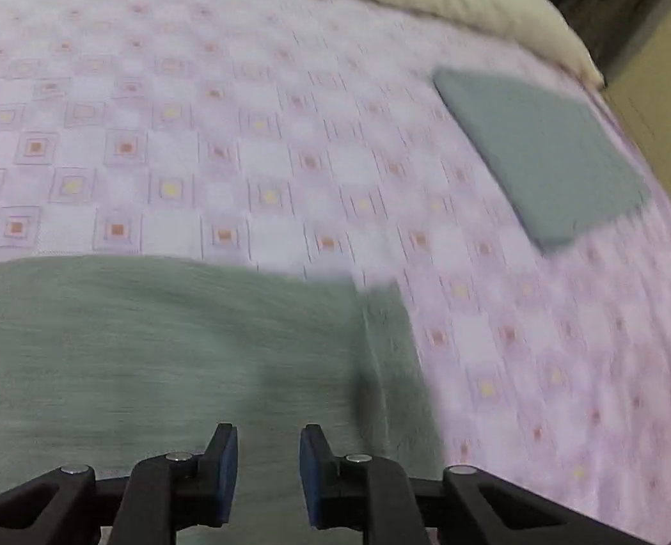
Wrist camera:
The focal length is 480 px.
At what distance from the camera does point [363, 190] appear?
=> 30.0 cm
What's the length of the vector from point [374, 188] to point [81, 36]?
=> 26.6 cm
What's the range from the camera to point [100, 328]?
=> 20.2 cm
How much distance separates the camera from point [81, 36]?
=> 31.7 cm
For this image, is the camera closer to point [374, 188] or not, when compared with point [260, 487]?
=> Nope
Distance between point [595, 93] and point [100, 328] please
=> 58.7 cm
